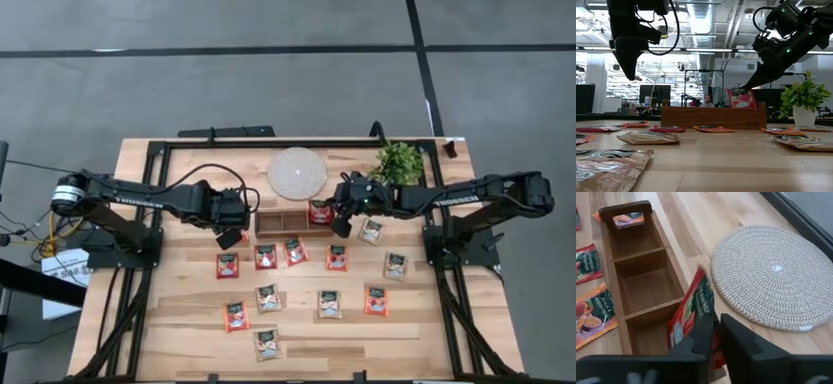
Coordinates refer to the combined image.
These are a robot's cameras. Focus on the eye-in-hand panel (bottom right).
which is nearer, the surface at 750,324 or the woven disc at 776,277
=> surface at 750,324
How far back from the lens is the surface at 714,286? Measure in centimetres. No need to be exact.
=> 25
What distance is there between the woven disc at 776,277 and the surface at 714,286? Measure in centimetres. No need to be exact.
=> 9
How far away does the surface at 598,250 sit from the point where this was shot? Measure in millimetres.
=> 269
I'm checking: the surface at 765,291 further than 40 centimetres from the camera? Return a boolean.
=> False
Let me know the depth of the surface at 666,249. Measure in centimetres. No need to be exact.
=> 22
